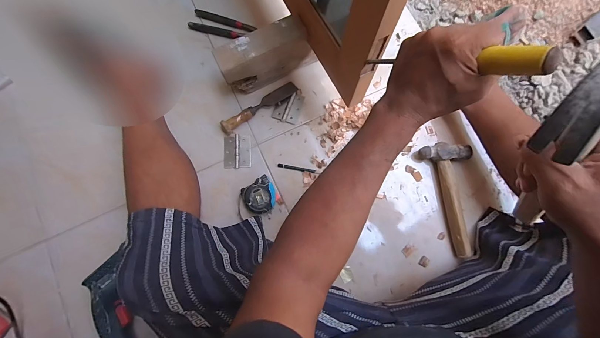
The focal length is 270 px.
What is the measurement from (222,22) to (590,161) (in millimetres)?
727

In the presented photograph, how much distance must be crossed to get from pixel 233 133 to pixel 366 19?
377 millimetres

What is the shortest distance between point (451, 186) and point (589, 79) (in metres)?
0.441

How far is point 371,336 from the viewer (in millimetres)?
383

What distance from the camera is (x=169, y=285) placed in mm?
390

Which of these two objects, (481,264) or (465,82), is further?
(481,264)

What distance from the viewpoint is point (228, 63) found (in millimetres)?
531

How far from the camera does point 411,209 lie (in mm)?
599

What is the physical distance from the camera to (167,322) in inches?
15.11

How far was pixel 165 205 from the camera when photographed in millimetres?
474

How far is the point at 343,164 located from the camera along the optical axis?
1.024 ft

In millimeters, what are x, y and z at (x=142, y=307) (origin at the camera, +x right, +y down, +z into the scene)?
(-224, 196, 384)

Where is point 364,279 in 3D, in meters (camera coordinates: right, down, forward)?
(0.135, 0.234, 0.571)

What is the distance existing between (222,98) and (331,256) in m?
0.498

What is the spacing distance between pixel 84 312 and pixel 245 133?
0.508 metres

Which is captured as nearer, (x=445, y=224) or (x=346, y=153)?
(x=346, y=153)

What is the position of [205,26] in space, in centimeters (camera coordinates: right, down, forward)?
(-23.9, -35.8, 68.0)

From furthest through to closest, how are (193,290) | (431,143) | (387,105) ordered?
(431,143) → (193,290) → (387,105)

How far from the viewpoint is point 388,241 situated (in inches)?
23.00

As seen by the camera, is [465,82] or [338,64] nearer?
[465,82]

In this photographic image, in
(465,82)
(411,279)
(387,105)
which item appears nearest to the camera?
(465,82)

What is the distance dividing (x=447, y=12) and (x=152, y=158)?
0.804m

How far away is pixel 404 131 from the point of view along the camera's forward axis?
29.9 centimetres
